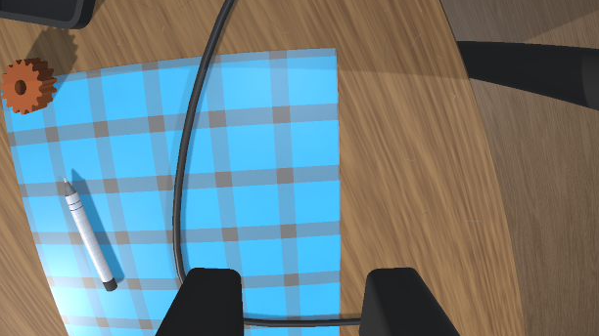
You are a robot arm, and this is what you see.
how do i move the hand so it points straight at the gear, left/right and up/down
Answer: Left: 18 centimetres, up: 3 centimetres
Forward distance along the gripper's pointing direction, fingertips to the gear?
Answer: Roughly 19 centimetres
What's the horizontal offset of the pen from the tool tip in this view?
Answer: Left: 16 centimetres
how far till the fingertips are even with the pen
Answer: Roughly 20 centimetres
